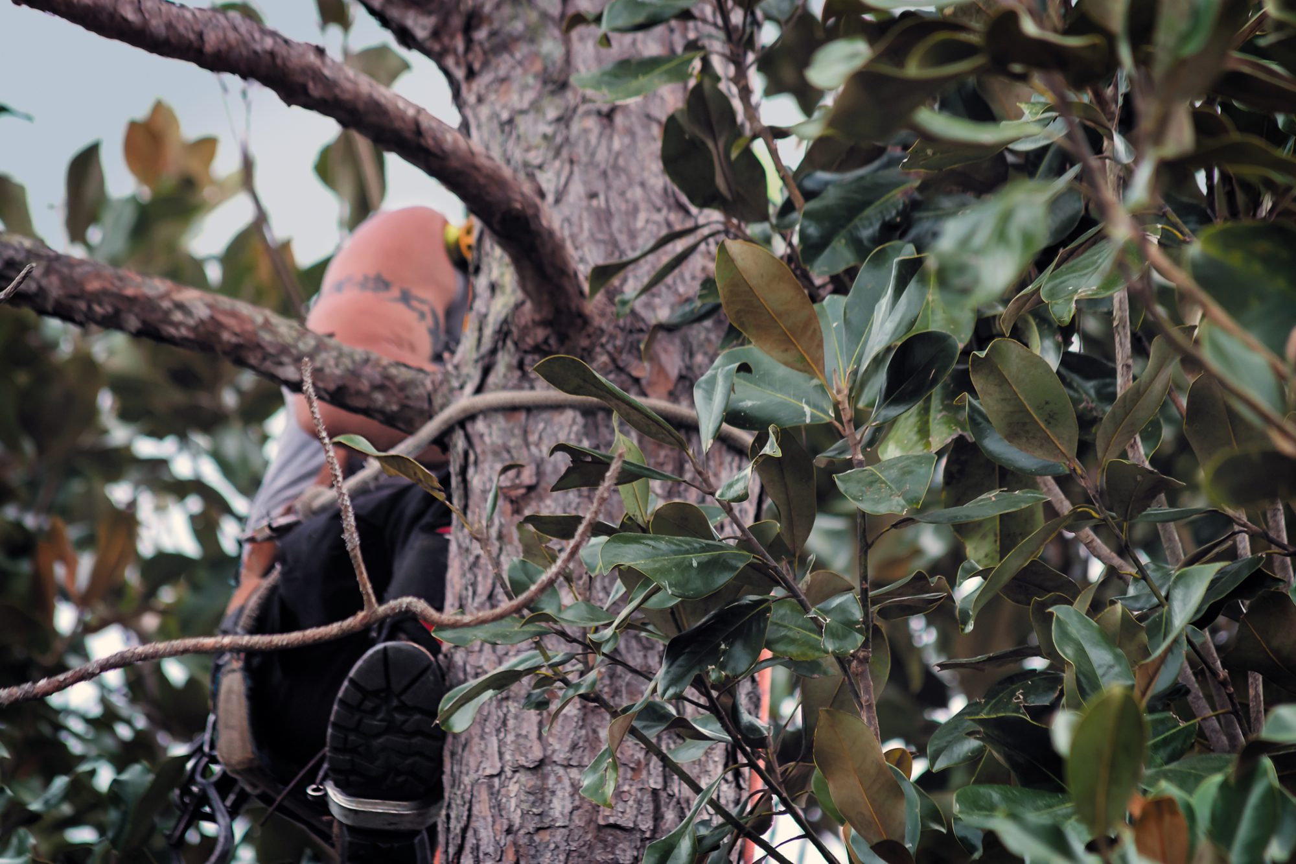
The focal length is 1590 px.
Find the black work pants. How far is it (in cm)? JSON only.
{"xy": [338, 598], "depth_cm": 164.8}
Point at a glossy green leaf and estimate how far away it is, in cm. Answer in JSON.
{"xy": [901, 86], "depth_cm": 86.2}
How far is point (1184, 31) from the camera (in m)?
0.819
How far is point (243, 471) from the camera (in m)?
2.447
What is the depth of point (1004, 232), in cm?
82.1
